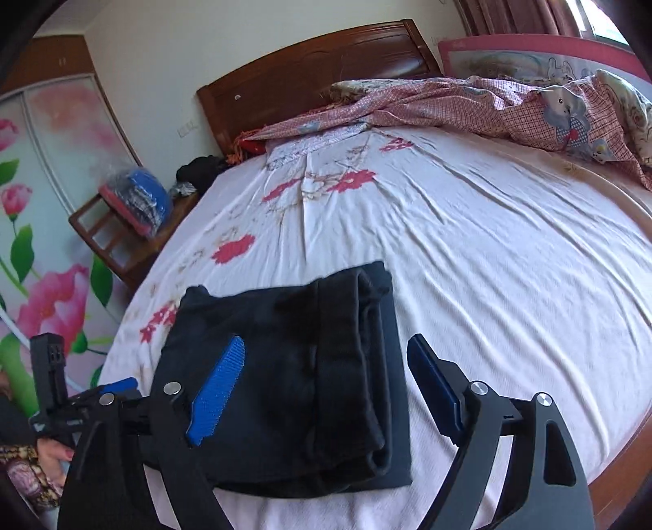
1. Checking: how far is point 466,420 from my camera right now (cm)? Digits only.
6
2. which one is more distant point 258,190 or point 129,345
point 258,190
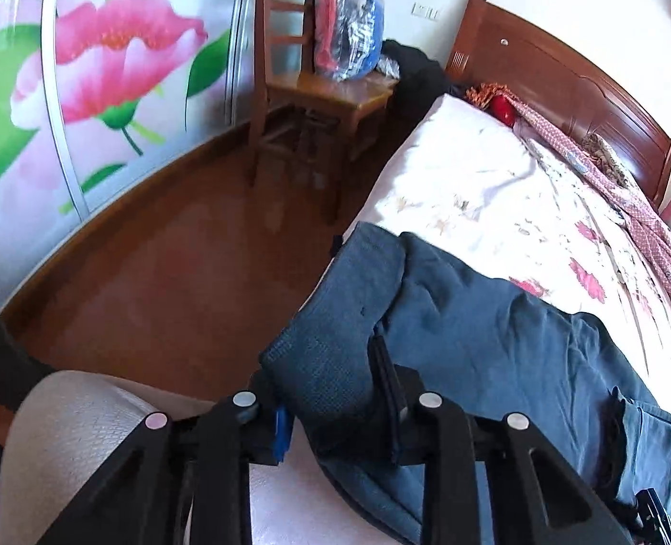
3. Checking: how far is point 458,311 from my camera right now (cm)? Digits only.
18
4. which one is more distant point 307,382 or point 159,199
point 159,199
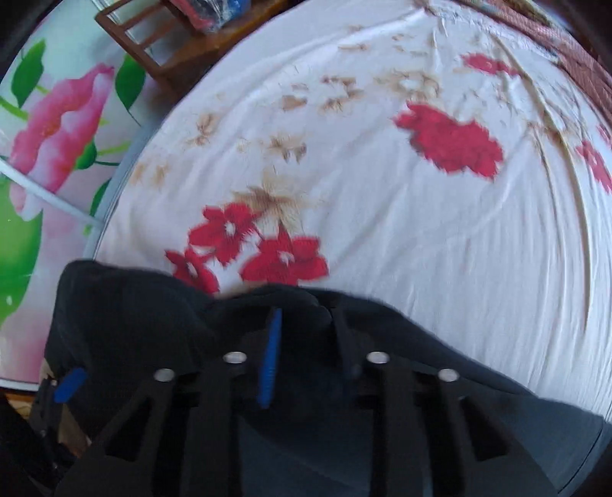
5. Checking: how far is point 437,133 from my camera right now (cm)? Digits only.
17
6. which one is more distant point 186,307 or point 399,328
point 186,307
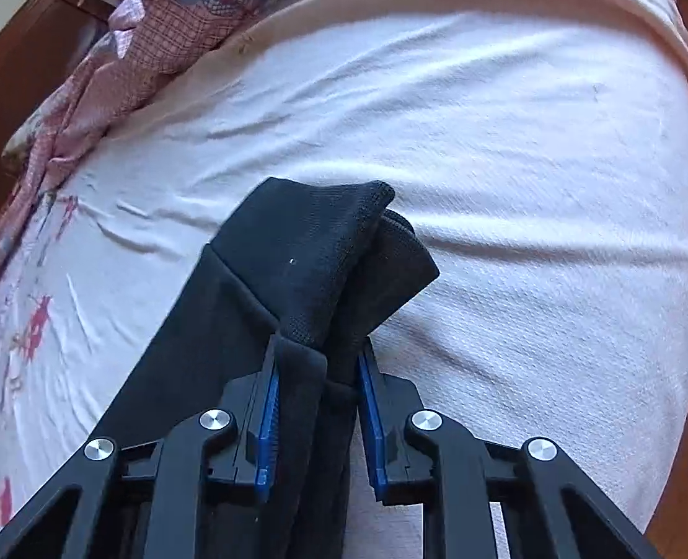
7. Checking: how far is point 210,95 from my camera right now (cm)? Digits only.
32
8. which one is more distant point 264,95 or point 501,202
point 264,95
